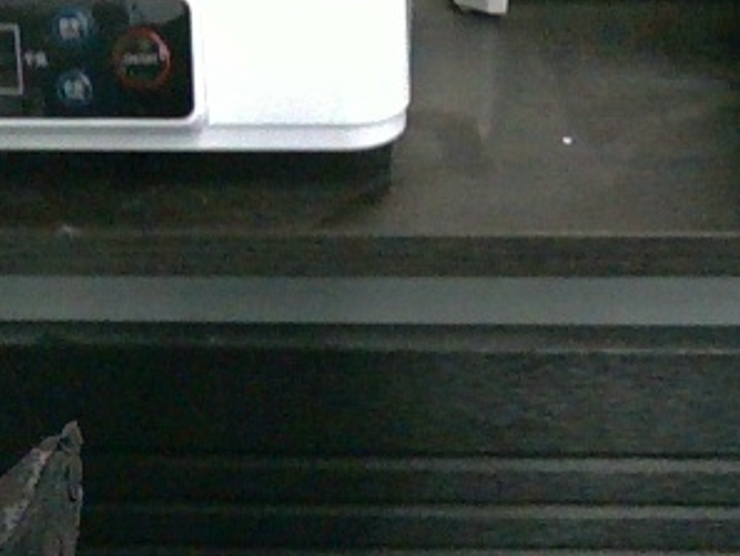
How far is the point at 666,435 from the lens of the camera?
0.341 m

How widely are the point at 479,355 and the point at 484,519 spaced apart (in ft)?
0.238

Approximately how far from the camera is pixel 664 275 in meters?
0.310

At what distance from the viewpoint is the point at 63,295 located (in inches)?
12.61

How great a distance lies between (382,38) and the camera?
0.303 metres

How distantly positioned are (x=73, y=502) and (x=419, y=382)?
234mm

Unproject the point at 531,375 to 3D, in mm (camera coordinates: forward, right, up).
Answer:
(329, 53, -32)

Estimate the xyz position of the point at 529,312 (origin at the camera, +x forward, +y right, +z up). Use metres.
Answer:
(0.322, 0.051, -0.011)

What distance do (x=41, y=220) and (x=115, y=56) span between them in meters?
0.057

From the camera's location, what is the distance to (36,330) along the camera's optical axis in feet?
1.079

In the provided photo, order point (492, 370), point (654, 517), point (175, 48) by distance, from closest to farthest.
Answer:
1. point (175, 48)
2. point (492, 370)
3. point (654, 517)

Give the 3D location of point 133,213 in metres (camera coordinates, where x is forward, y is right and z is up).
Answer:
(0.316, -0.074, 0.020)

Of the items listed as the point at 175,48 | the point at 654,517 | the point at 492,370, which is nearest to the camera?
the point at 175,48

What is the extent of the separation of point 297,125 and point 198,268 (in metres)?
0.053

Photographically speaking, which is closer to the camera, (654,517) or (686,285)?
(686,285)

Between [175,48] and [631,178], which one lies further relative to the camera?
[631,178]

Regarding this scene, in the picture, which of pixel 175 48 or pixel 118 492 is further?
pixel 118 492

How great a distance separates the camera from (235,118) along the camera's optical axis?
0.305 metres

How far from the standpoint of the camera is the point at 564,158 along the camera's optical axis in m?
0.350

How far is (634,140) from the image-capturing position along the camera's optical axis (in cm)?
36.2

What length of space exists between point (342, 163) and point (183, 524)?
14.1 cm

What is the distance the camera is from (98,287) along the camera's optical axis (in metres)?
0.318

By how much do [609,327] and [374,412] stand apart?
0.268 ft
